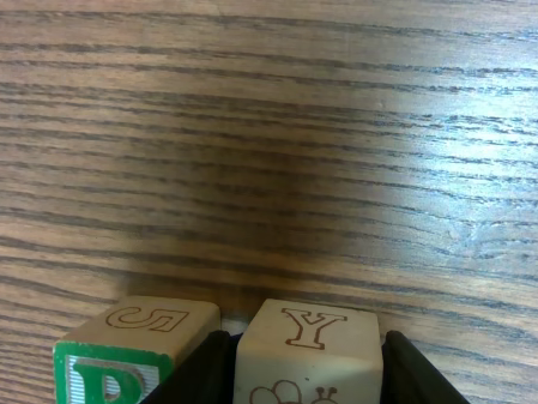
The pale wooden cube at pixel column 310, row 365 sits 1.9 cm from the gripper's fingertips.
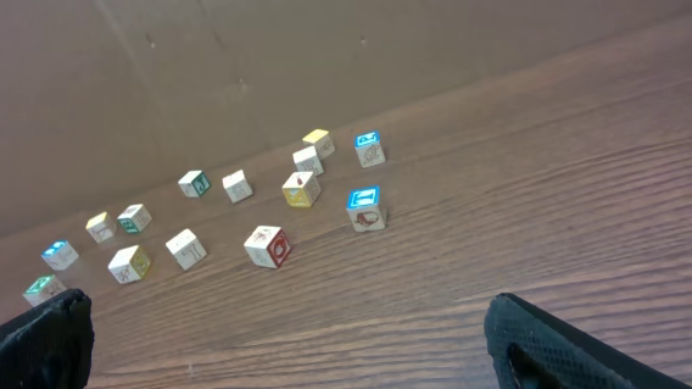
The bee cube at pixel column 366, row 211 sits 28.5 cm from the gripper's fingertips.
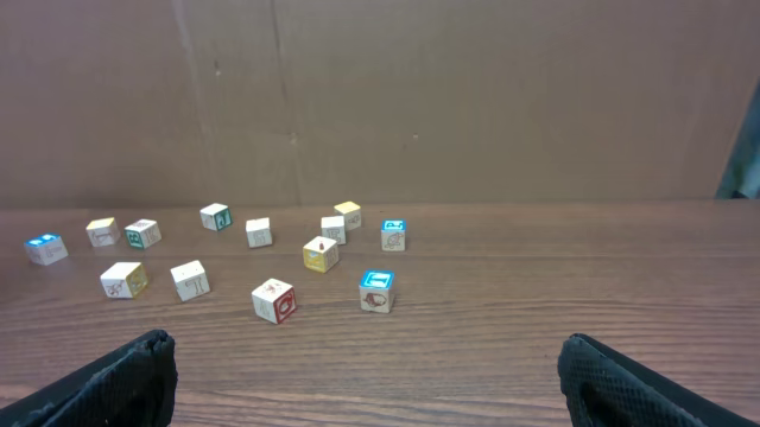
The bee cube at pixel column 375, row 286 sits 29.2 cm from the gripper's fingertips.
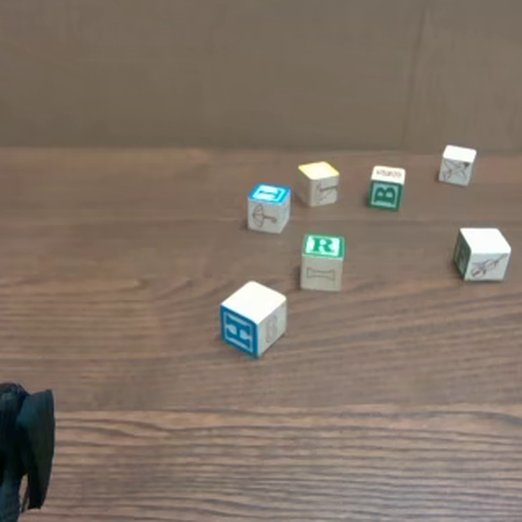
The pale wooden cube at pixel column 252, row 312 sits 22.9 cm from the gripper's fingertips.
